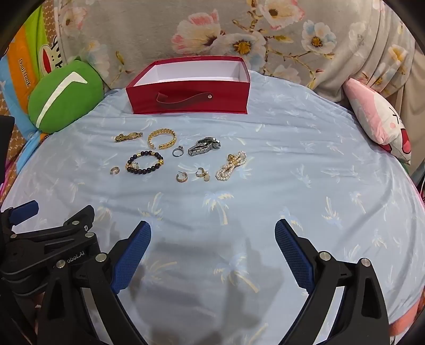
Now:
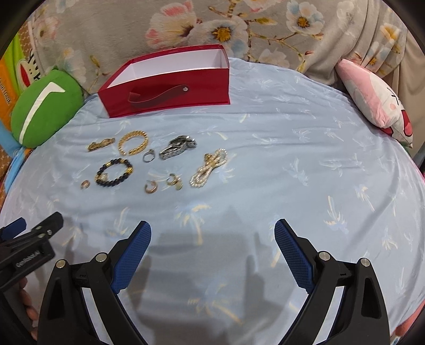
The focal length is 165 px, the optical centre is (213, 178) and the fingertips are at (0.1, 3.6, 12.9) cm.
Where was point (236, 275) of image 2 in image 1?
[254, 250]
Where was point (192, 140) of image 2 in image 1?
[217, 142]
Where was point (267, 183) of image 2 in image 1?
[278, 182]
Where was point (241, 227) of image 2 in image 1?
[258, 214]
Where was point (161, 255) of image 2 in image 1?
[191, 232]
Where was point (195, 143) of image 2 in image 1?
[219, 145]
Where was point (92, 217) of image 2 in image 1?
[124, 199]
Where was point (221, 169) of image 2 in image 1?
[241, 168]
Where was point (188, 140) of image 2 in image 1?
[214, 142]
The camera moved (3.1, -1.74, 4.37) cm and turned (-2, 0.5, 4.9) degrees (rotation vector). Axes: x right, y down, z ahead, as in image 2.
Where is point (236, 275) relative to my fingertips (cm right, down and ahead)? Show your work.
Match in image 1: (254, 250)
Lens distortion: too large to triangulate
Depth by eye: about 13.5 cm
Right of the camera: about 2.2 cm
Down from the camera: about 9.1 cm
Offset = (right, down, depth) - fingertips = (2.2, 9.1, 13.5) - (0.1, 3.6, 12.9) = (2.1, 5.5, 0.6) cm
Would the fingertips close on that exact spot? no
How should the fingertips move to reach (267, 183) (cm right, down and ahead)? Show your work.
Match in image 1: (278, 182)
Lens distortion: small
Without the rotation = (278, 182) rotated by (2, -0.5, -4.9) degrees = (276, 171)
Disparity in y = 171 - 183 = -12 px
Pixels from centre = 171 - 178 = -7 px
Depth = (focal length * move down - pixels from centre * move ahead) / disparity = (165 * (-1.74) - (-7) * 4.37) / (-12) = (-287.1 - (-30.59)) / (-12) = -256.51 / (-12) = 21.4 cm
Right of the camera: about 7.3 cm
Down from the camera: about 0.7 cm
Offset = (right, down, depth) - fingertips = (7.3, 0.7, 21.4) - (0.1, 3.6, 12.9) = (7.2, -2.9, 8.5) cm
Would the fingertips close on that exact spot? no
